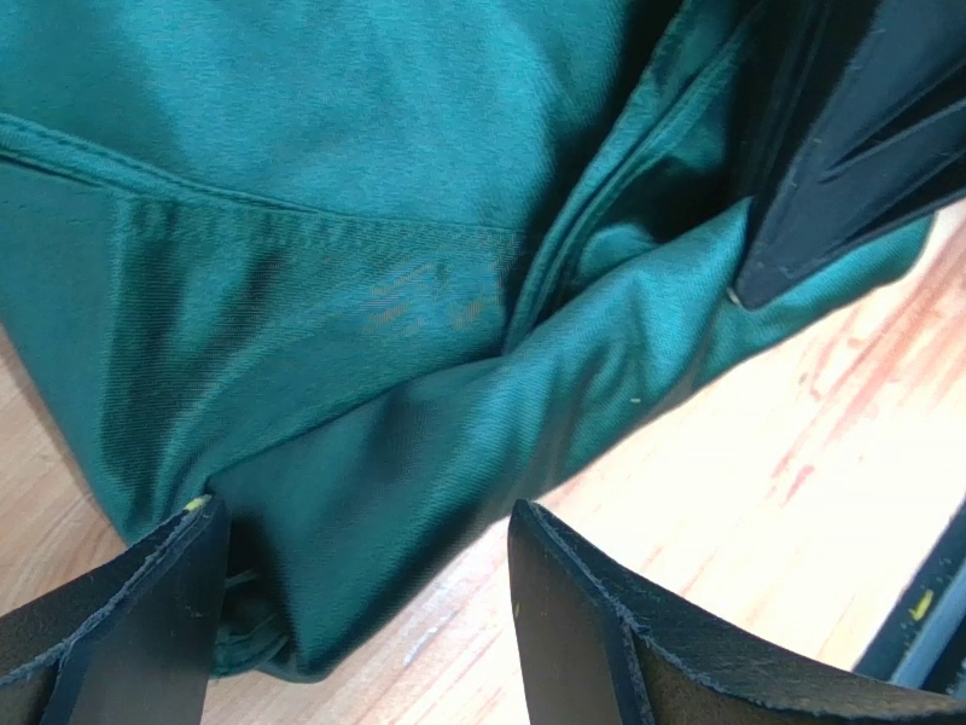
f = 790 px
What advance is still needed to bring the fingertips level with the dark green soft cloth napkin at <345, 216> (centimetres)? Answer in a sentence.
The remaining forward travel before the fingers are even with the dark green soft cloth napkin is 7.6 centimetres.
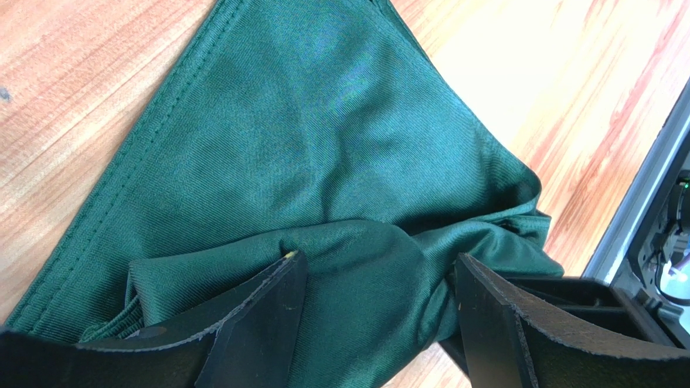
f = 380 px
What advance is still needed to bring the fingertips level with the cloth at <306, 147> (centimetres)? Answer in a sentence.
The remaining forward travel before the fingers are even with the cloth at <306, 147> is 3.8 centimetres.
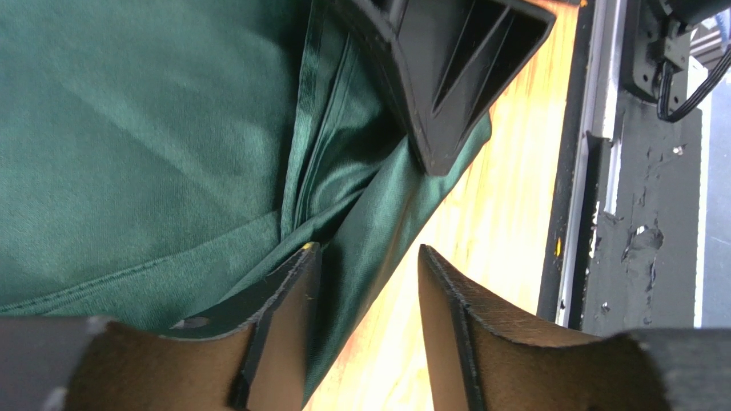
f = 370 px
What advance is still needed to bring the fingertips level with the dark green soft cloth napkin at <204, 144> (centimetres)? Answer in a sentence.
The remaining forward travel before the fingers are even with the dark green soft cloth napkin is 4.0 centimetres.
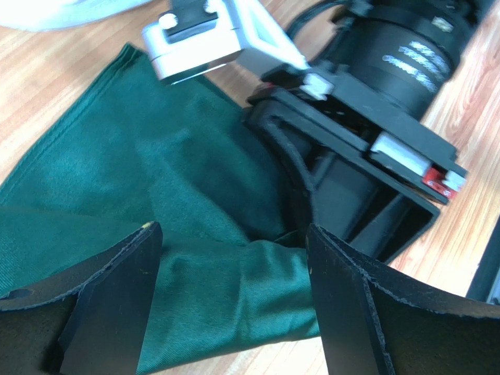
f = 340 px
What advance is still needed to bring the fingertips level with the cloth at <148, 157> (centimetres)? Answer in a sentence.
The remaining forward travel before the fingers are even with the cloth at <148, 157> is 6.4 centimetres.
